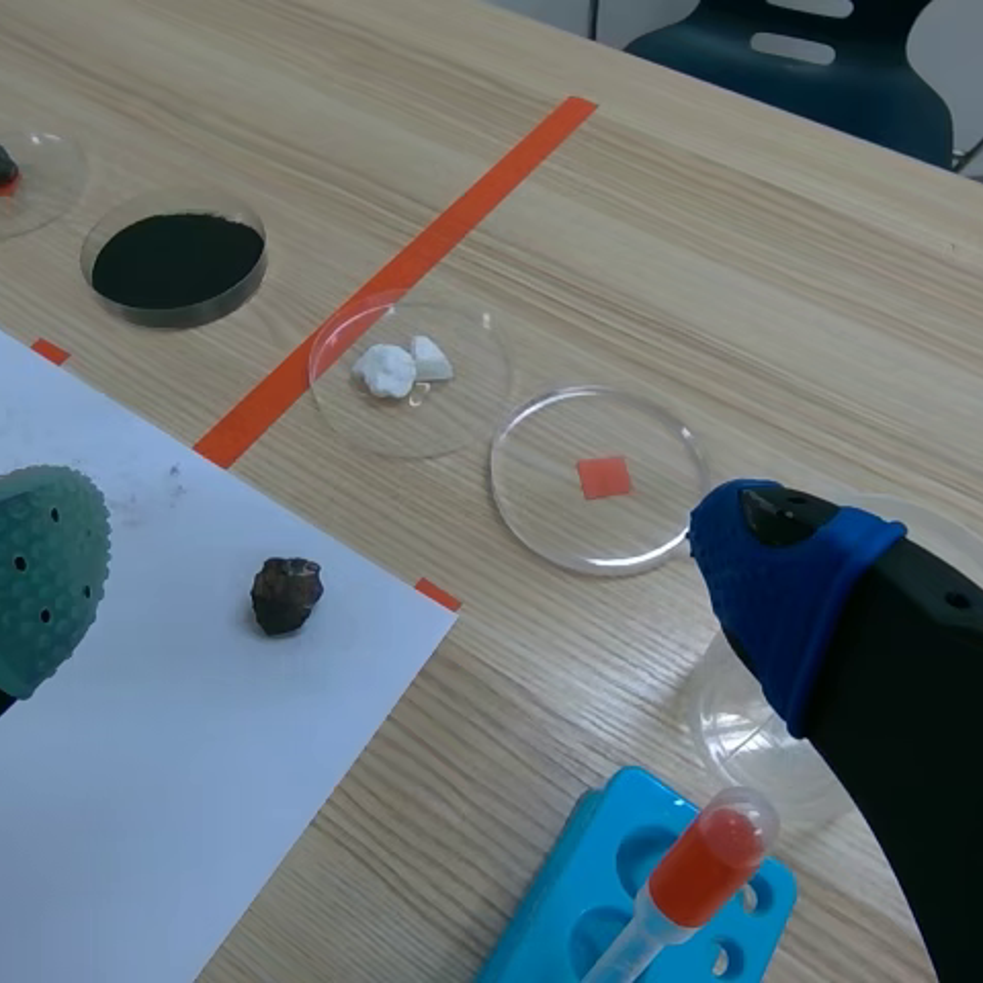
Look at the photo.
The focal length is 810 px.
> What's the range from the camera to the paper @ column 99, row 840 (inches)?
Somewhere near 10.1 in.
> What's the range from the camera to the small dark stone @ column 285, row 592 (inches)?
Somewhere near 11.2 in.
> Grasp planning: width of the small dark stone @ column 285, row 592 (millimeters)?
24 mm, roughly.
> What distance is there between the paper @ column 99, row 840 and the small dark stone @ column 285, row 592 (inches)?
My estimate is 3.9 in.
